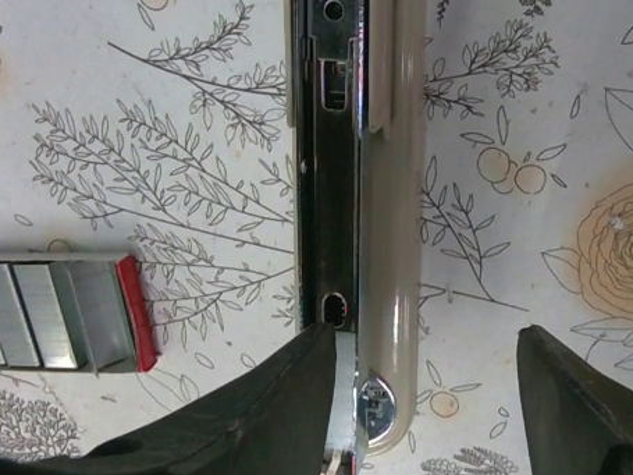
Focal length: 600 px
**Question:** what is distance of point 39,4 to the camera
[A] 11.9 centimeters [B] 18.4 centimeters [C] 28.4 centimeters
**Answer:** [B]

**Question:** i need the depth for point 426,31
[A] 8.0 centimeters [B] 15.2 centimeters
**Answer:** [B]

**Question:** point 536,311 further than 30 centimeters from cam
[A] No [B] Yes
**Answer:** [A]

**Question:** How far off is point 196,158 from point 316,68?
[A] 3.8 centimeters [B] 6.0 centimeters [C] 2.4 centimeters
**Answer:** [B]

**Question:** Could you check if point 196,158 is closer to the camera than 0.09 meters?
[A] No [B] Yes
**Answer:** [A]

